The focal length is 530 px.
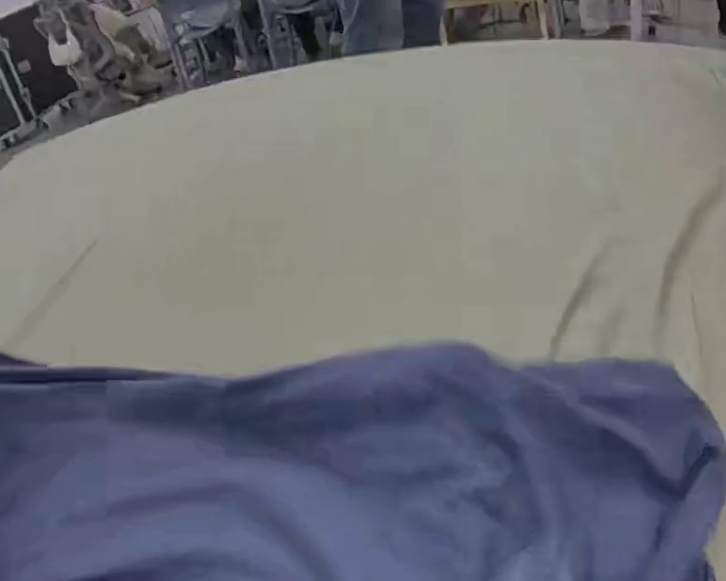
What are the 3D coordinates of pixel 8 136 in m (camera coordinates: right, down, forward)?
(-3.572, -1.719, 4.547)

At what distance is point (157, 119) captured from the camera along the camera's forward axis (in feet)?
3.72

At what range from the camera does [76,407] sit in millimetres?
363

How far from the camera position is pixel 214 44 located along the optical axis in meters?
3.46

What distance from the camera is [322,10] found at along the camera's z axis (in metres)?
3.00

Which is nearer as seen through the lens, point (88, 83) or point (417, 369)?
point (417, 369)

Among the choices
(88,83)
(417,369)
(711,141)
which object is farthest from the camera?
(88,83)

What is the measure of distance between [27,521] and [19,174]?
1.23 m

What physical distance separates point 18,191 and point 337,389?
113.3cm

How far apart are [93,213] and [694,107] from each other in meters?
0.90

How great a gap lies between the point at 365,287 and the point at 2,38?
18.469ft

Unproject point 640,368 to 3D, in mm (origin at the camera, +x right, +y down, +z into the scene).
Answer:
(160, 40, 275)

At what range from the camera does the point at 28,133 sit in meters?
4.82

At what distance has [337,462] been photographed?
0.937ft

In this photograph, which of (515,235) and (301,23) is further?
(301,23)

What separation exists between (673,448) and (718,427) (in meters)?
0.03

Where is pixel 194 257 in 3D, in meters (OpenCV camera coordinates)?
(-0.180, -0.040, 0.555)

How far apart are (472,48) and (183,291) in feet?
2.77

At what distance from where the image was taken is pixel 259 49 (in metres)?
3.44

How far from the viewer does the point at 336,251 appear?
19.47 inches

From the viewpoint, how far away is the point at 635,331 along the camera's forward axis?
0.34 meters

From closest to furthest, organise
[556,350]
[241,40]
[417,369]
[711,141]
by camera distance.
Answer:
[417,369], [556,350], [711,141], [241,40]

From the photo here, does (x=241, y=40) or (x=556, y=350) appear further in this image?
(x=241, y=40)
